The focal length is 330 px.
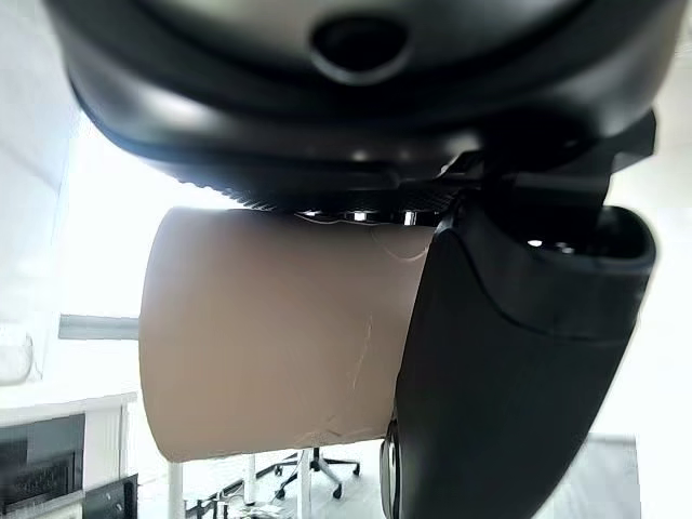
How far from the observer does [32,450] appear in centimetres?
73.4

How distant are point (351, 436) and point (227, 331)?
0.042 meters

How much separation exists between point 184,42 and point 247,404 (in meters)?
0.071

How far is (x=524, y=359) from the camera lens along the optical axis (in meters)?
0.058

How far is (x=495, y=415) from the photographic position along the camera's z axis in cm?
6.3

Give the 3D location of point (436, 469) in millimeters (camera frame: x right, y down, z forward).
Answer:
(16, 43, 72)

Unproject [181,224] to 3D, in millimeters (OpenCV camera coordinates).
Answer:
(-44, -12, 79)

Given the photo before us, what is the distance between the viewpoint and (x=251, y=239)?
82 mm

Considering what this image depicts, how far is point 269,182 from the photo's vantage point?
6.4 centimetres

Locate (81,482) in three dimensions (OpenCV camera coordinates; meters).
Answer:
(-0.707, 0.531, 0.806)

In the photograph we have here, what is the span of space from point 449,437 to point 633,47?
7.2 centimetres

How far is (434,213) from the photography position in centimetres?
9.3

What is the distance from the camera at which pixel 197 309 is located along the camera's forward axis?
0.076 m

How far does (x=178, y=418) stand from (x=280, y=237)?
1.94 inches

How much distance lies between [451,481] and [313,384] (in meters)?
0.037

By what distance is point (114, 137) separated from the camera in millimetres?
56

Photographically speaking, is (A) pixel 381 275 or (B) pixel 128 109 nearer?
(B) pixel 128 109

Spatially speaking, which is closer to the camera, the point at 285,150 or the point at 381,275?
the point at 285,150

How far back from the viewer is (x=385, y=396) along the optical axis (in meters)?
0.085

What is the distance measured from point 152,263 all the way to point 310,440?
0.058 metres

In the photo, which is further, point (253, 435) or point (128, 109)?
point (253, 435)
